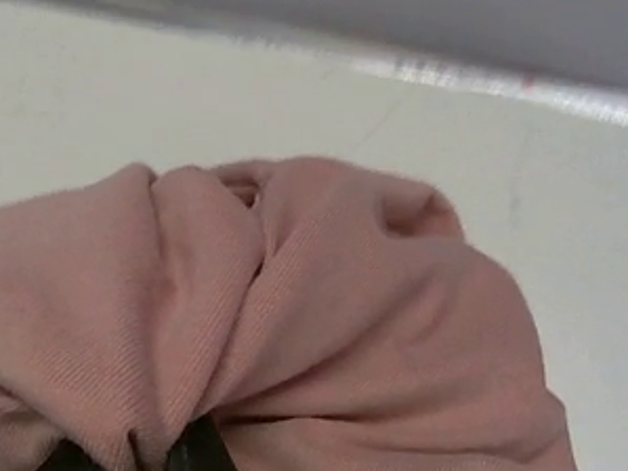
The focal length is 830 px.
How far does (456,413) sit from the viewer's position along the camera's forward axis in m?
0.165

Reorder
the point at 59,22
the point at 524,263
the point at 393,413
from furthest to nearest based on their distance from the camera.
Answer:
the point at 59,22 > the point at 524,263 > the point at 393,413

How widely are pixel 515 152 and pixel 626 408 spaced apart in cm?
15.7

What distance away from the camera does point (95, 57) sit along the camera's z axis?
548 millimetres

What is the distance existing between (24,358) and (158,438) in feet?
0.081

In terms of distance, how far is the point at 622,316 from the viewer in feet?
1.515

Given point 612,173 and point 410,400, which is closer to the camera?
point 410,400

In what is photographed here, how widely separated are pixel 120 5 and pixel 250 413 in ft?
1.590

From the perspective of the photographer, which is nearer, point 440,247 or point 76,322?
point 76,322

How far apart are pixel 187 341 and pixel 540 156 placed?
1.330 feet

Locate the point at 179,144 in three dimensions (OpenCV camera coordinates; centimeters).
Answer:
(-8.5, -5.7, 51.8)

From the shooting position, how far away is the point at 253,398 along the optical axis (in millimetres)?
148

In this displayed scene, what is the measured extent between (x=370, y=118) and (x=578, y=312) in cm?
16.4

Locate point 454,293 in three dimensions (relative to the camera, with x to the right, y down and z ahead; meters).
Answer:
(0.029, 0.012, 0.178)

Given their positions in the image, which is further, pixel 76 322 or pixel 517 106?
pixel 517 106

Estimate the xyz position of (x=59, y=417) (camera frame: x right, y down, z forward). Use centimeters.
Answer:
(-3.7, 2.6, 11.4)

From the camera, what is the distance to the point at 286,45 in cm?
55.2

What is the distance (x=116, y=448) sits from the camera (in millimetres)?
109

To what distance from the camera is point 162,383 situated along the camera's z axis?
12.4 cm

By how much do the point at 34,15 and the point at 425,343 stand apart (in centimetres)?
48.4

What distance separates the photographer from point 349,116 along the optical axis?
52.1 cm

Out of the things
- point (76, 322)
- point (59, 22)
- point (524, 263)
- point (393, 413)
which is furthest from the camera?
point (59, 22)

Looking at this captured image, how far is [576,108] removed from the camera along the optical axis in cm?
52.3
